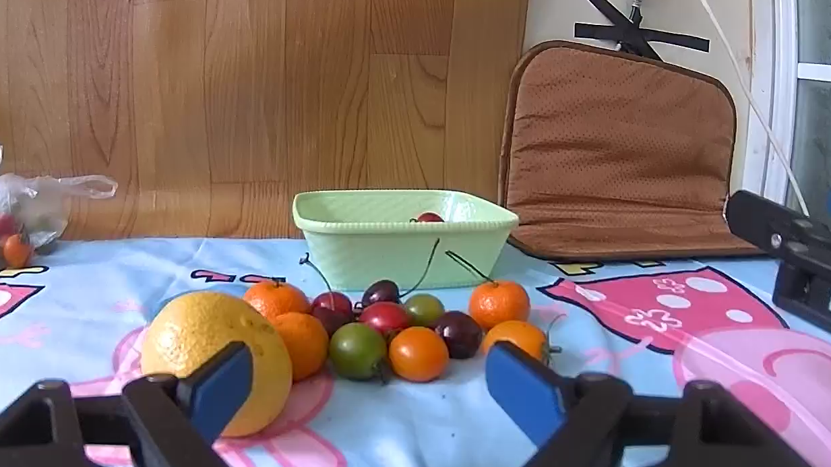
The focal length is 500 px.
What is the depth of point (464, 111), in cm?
56.2
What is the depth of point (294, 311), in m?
0.28
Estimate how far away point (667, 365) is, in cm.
25.5
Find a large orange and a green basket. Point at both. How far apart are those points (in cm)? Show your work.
Large orange: pixel (203, 333), depth ~ 18.7 cm
Green basket: pixel (364, 246), depth ~ 35.5 cm
Offset across the image ~ 6.7 cm
Depth offset = 35.5 - 18.7 = 16.8 cm
Total distance = sqrt(offset across the image**2 + depth offset**2) = sqrt(6.7**2 + 16.8**2) = 18.1 cm
